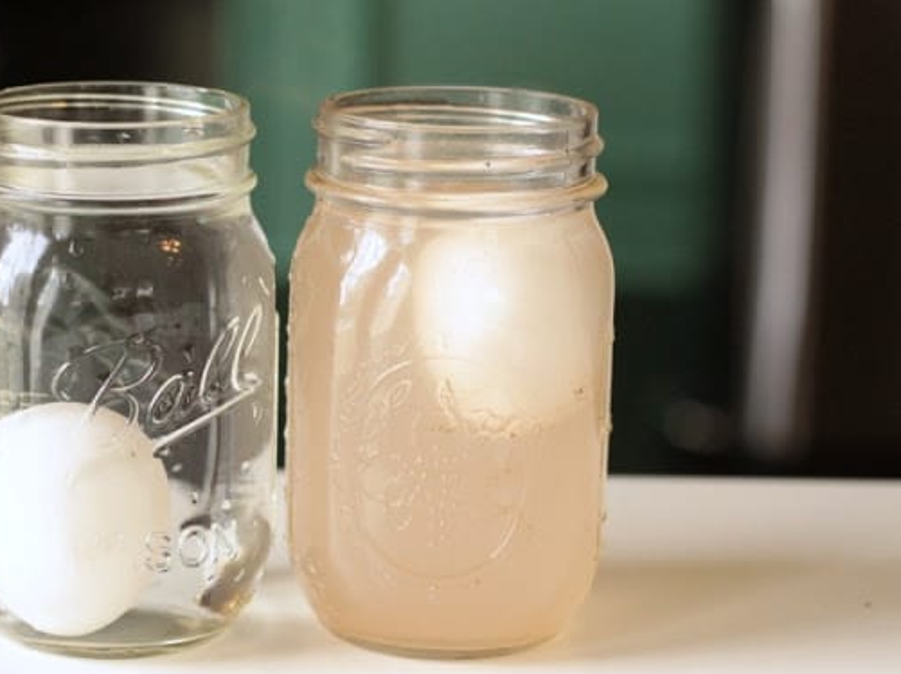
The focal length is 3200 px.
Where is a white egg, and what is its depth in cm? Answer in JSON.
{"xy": [69, 514], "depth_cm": 75.9}
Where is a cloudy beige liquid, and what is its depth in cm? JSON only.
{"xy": [446, 425], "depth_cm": 76.2}
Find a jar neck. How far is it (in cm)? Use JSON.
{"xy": [459, 148], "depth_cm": 76.4}
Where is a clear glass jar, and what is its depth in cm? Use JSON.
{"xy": [108, 369], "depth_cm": 76.3}
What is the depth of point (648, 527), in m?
0.889
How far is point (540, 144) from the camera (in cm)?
76.4
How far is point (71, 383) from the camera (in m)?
0.765
